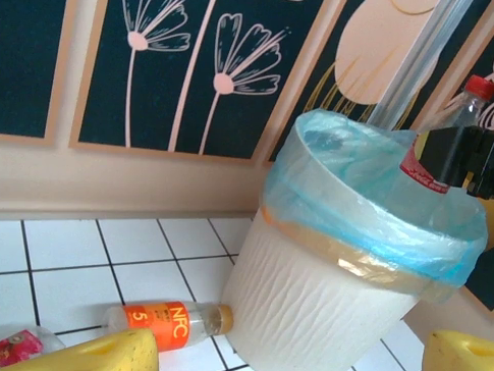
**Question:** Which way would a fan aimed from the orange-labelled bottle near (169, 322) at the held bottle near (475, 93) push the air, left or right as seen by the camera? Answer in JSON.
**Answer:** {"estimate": "right"}

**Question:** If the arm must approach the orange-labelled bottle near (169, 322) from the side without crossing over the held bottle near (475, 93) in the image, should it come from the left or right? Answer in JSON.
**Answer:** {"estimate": "left"}

